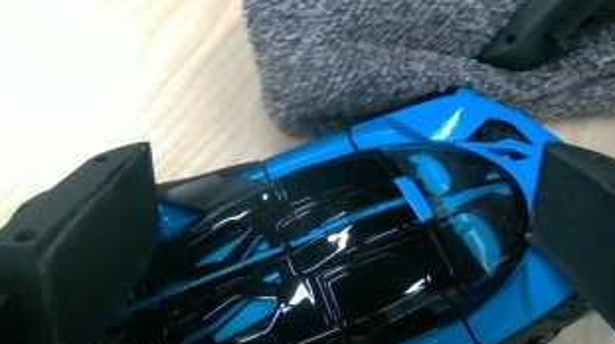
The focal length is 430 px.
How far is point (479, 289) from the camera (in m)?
0.086
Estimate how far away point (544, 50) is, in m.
0.128
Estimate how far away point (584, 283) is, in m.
0.072
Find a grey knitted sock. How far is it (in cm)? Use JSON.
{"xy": [374, 22], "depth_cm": 11.8}
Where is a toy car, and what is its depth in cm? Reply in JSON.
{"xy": [347, 261], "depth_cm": 7.8}
